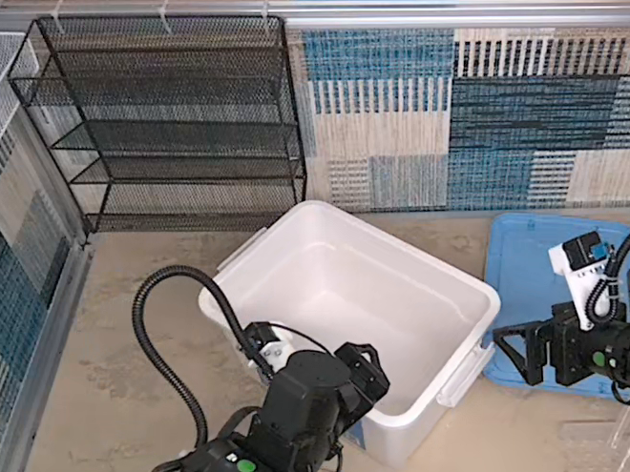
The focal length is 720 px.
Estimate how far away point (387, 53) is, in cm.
105.2
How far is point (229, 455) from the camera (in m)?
0.603
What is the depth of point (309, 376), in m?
0.620
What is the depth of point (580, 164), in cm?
122.6
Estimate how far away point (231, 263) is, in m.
0.954
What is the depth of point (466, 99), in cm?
111.6
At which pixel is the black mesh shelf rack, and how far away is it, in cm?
(126, 106), 110.6 cm
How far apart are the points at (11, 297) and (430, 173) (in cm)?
67.4
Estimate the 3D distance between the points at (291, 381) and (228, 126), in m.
0.652
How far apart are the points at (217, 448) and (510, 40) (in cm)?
72.7
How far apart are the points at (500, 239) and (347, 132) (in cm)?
30.5
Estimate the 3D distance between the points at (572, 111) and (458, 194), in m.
0.238
